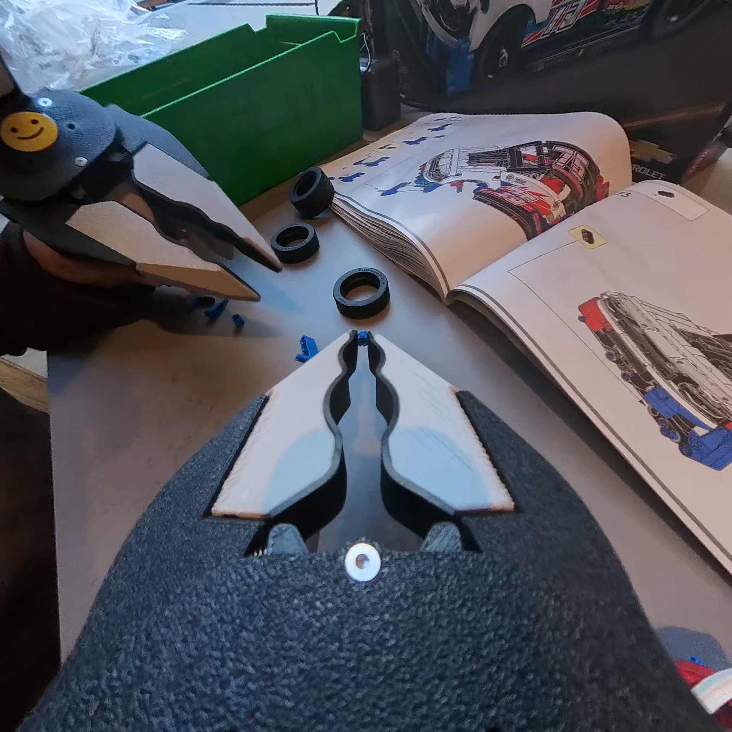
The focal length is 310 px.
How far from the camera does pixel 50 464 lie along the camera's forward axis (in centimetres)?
24.3

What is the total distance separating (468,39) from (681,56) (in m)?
0.199

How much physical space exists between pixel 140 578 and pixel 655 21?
38.8cm

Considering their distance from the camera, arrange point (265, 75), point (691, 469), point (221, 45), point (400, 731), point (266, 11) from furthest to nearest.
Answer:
point (266, 11) > point (221, 45) > point (265, 75) > point (691, 469) > point (400, 731)

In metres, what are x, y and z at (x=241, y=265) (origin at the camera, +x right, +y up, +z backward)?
(-0.120, 0.097, -0.296)

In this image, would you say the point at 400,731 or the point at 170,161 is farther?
the point at 170,161

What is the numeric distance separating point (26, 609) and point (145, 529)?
249mm

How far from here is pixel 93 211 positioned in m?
0.166

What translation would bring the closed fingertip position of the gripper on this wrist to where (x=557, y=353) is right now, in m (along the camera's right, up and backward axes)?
(0.103, -0.008, -0.011)

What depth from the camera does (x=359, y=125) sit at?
381 mm

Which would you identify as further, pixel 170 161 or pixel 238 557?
pixel 170 161

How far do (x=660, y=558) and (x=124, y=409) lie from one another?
32.1 cm

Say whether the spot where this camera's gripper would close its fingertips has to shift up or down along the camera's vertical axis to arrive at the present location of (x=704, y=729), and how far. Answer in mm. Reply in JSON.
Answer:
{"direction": "down", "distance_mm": 61}

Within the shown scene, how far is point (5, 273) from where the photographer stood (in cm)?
23.2

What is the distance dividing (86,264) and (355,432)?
0.726 feet

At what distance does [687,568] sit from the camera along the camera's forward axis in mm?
127

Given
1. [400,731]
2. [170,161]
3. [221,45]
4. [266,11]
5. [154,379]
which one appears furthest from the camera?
[266,11]

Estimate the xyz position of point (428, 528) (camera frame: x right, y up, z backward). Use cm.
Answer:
(1.4, -3.7, -7.0)

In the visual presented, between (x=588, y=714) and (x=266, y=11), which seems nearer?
(x=588, y=714)

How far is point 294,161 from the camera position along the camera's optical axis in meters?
0.362

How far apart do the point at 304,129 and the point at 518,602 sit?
0.433 m

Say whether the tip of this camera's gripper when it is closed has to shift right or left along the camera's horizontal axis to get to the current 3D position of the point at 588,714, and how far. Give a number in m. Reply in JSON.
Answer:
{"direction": "right", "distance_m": 0.028}

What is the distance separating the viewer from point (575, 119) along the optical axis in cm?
24.8

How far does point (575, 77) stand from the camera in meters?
0.259

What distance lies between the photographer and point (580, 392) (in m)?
0.155

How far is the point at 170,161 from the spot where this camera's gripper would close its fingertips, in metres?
0.158

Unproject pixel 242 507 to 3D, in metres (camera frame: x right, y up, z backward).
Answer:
(-0.026, -0.029, -0.064)
